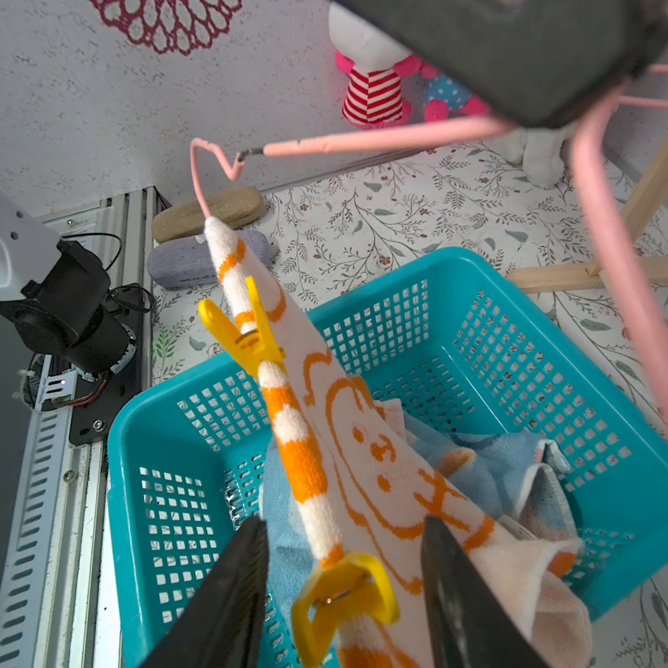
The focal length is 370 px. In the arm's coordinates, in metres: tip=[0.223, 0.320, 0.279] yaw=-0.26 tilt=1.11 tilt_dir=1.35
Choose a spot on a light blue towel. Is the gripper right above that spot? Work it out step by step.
Light blue towel: pixel (508, 481)
Spot straight below the gripper: (370, 603)
Gap right in the picture: about 0.111 m
Gap up in the picture: about 0.072 m
Picture right, in the arm's axes = (cos(yaw), sin(yaw)) = (cos(-0.26), sin(-0.26)) = (0.966, -0.257)
Picture up, in the arm's axes = (-sin(yaw), cos(yaw)) = (0.257, 0.966)
Move = gap right * picture right + gap up * picture up = 0.111 * (0.966, -0.257) + 0.072 * (0.257, 0.966) = (0.126, 0.041) m
New position = tip + move = (0.223, 0.320) + (0.126, 0.041) = (0.349, 0.361) m
Length of the move = sqrt(0.126^2 + 0.041^2) = 0.133 m
Lined up (within 0.02 m)? 0.133 >= 0.02, so no
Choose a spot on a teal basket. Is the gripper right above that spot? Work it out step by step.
Teal basket: pixel (445, 337)
Spot straight below the gripper: (370, 603)
Gap right in the picture: about 0.091 m
Gap up in the picture: about 0.226 m
Picture right, in the arm's axes = (cos(yaw), sin(yaw)) = (cos(-0.26), sin(-0.26)) = (0.966, -0.257)
Picture up, in the arm's axes = (-sin(yaw), cos(yaw)) = (0.257, 0.966)
Move = gap right * picture right + gap up * picture up = 0.091 * (0.966, -0.257) + 0.226 * (0.257, 0.966) = (0.146, 0.195) m
New position = tip + move = (0.223, 0.320) + (0.146, 0.195) = (0.369, 0.515) m
Length of the move = sqrt(0.146^2 + 0.195^2) = 0.244 m
Lined up (within 0.02 m)? 0.244 >= 0.02, so no
